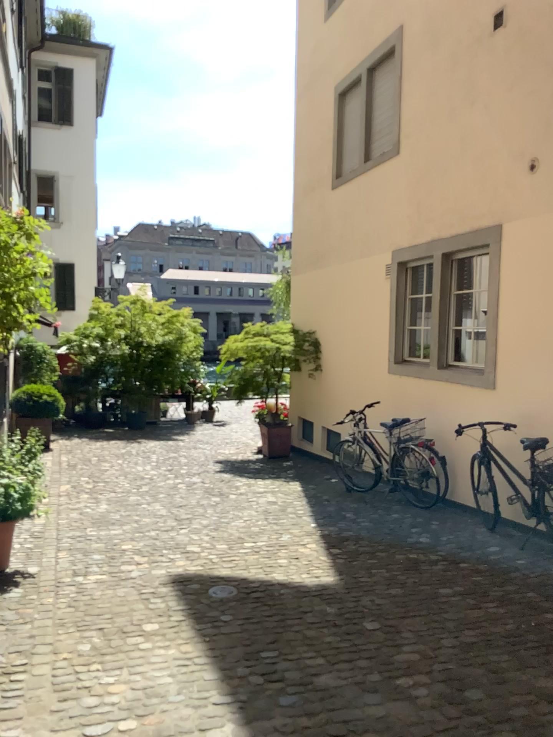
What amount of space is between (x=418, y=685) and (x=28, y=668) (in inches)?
71.3

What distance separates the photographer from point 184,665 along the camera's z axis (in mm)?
2922

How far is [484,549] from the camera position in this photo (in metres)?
4.98

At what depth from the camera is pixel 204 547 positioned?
15.9ft

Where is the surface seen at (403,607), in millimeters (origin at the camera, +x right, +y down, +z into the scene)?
(759, 1458, 3697)

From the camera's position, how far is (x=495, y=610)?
367 centimetres

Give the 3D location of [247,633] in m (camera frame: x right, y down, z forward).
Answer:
(-0.16, 1.43, 3.28)

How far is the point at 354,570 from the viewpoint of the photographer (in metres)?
4.36

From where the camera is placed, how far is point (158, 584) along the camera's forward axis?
4.02 meters

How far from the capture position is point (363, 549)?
487 centimetres

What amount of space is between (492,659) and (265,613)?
1.25 metres

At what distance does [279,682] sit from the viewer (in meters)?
2.77

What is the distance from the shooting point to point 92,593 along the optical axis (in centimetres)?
388

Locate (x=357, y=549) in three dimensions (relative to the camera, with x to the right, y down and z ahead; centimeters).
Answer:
(63, 146, 486)
